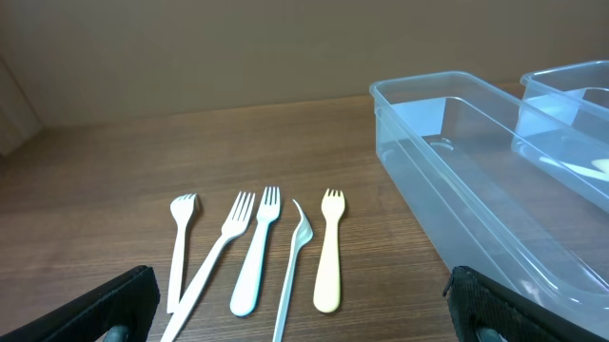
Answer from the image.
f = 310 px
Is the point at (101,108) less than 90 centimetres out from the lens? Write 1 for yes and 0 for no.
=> 1
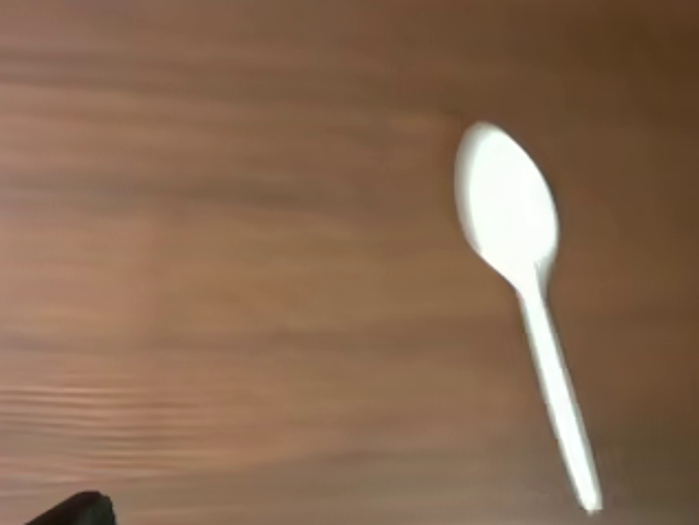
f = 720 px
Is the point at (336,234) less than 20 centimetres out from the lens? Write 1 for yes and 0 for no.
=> 0
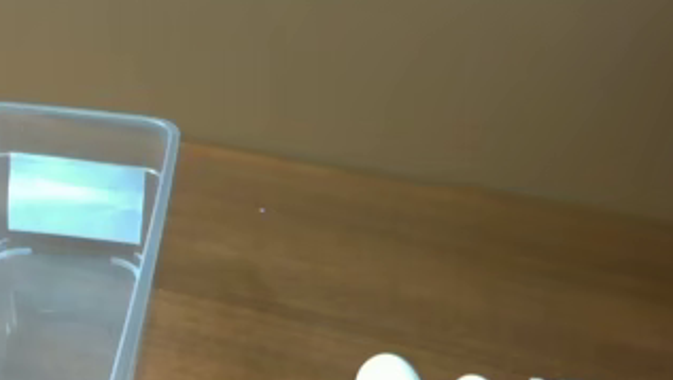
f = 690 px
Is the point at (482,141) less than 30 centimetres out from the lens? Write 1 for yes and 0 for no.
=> 0
